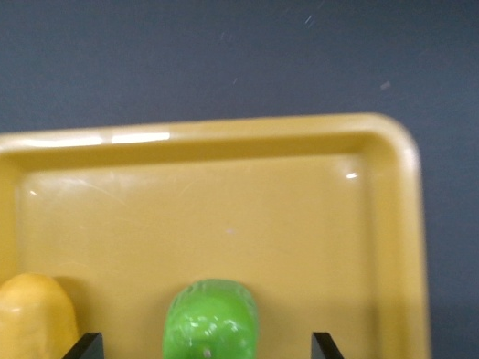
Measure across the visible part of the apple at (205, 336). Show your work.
True span: about 5.7 cm
Endpoints: (163, 332), (257, 342)
Span in the image = sqrt((257 - 163)^2 + (342 - 332)^2) = 95 px
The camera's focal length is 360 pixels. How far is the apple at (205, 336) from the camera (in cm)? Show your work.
Depth = focal length * true span / span in the image = 360 * 5.7 / 95 = 21.6 cm
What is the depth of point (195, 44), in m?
0.288
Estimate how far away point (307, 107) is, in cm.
28.6
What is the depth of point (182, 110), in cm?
28.7
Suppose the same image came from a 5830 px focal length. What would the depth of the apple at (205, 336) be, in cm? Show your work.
Depth = focal length * true span / span in the image = 5830 * 5.7 / 95 = 349.8 cm
